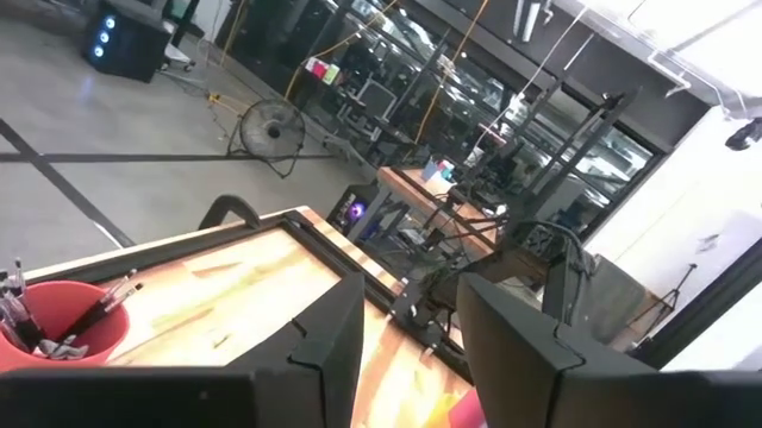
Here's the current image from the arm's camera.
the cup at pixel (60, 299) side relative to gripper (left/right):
Left.
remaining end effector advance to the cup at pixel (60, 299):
6.8 in.
